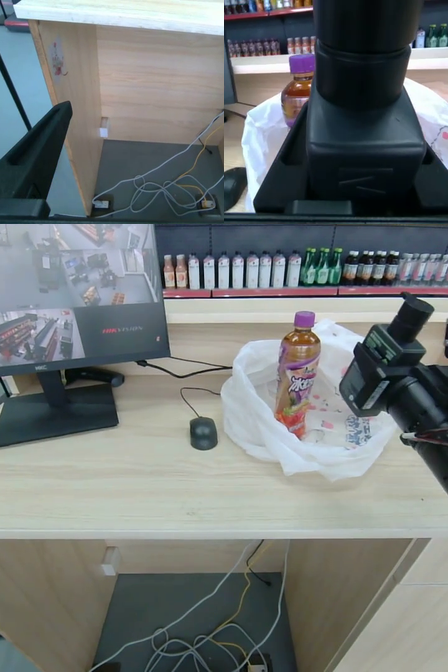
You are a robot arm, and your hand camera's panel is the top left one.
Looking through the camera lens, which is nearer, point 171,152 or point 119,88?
point 119,88

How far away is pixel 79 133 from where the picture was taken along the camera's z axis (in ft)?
2.28

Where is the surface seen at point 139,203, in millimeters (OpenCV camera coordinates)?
(151, 485, 1110)

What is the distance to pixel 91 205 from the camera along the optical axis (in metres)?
1.08

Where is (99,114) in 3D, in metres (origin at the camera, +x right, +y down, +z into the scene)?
(-0.057, 0.015, 1.115)

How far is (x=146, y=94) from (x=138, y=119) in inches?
7.42

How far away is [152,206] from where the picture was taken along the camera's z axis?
1.09 meters

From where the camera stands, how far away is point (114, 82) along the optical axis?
104.5 cm

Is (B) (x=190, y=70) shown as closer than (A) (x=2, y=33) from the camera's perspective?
Yes

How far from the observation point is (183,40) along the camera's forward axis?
0.86 m

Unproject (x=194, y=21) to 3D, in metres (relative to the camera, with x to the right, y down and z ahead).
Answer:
(0.121, -0.131, 0.298)

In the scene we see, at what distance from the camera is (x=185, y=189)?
1138 mm

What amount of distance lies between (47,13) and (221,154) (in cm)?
128.4

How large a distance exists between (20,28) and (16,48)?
1.142ft

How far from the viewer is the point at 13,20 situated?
8.112 feet

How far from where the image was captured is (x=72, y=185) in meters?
1.17

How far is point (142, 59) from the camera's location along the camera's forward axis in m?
0.94

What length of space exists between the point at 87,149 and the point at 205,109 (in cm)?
68.4

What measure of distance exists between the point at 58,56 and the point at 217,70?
765 millimetres

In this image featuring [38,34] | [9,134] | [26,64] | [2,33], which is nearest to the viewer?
[38,34]

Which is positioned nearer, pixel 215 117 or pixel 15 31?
pixel 215 117

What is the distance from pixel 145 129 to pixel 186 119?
9.86 inches

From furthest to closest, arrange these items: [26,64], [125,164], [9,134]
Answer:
[26,64] → [9,134] → [125,164]
